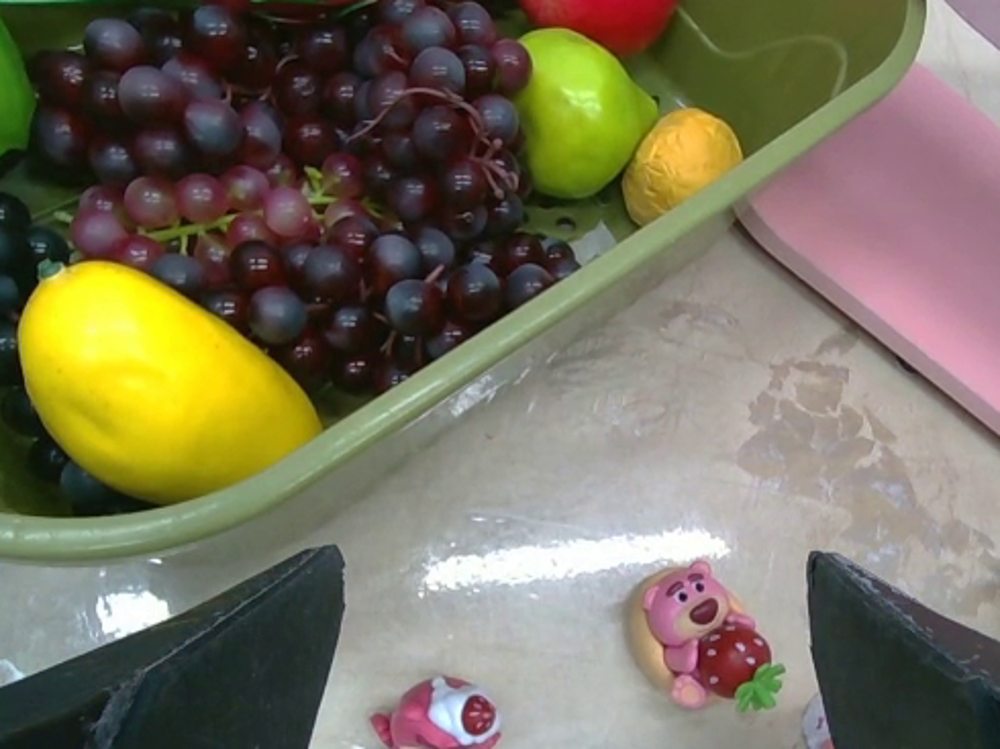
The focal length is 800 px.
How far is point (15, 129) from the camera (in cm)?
26.5
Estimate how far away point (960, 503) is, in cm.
43.7
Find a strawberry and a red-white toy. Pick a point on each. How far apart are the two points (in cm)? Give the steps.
Strawberry: at (735, 670), depth ≈ 31.9 cm
Red-white toy: at (445, 723), depth ≈ 27.8 cm
Gap in the image plane ≈ 10.8 cm
Depth gap = 31.9 - 27.8 = 4.1 cm
Straight-line distance = √(gap in the image plane² + depth gap²) = √(10.8² + 4.1²) = 11.6 cm
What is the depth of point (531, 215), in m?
0.393
